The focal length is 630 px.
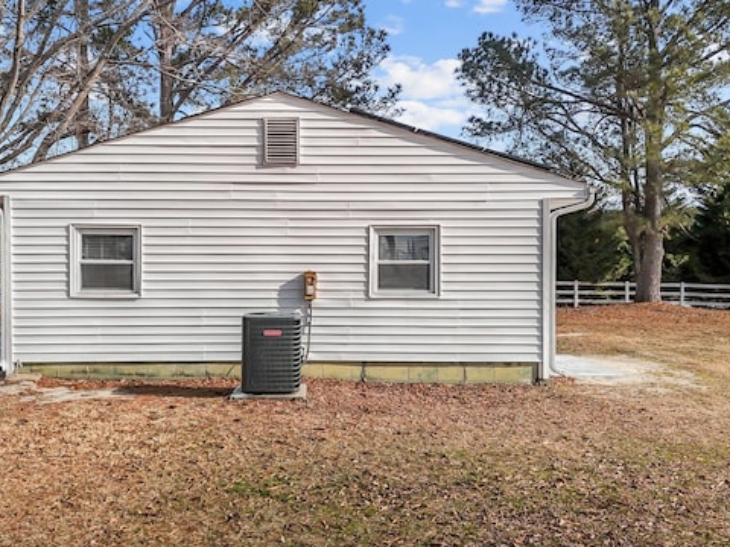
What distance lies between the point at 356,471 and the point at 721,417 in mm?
4184

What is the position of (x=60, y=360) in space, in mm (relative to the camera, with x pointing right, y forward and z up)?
(-3822, 7707, -1096)

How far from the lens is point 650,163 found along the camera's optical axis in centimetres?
1794

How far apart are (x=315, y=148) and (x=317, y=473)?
458 cm

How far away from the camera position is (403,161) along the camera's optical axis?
798 cm

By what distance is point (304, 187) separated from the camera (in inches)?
312

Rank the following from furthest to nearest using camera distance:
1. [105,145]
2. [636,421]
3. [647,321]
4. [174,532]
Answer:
1. [647,321]
2. [105,145]
3. [636,421]
4. [174,532]

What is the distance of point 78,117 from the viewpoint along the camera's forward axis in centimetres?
1714

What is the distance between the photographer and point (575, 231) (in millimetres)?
22170

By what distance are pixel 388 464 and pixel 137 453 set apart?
1.97m

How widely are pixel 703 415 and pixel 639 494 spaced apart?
2.89 meters

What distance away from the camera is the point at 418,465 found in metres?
4.76

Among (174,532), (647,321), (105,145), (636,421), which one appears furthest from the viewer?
(647,321)

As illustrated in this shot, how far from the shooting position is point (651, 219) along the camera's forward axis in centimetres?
1882

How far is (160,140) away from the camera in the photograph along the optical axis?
7.79m

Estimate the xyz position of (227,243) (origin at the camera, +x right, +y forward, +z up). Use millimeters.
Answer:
(-1734, 7863, 373)

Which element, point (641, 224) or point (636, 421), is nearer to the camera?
point (636, 421)

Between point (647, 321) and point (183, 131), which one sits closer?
point (183, 131)

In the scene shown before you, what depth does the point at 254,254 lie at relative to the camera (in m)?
7.89

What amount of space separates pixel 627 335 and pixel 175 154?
419 inches

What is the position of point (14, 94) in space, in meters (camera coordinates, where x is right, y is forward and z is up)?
(-9.53, 16.63, 4.86)

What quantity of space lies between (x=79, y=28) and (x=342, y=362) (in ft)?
40.1

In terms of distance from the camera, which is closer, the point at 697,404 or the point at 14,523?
the point at 14,523
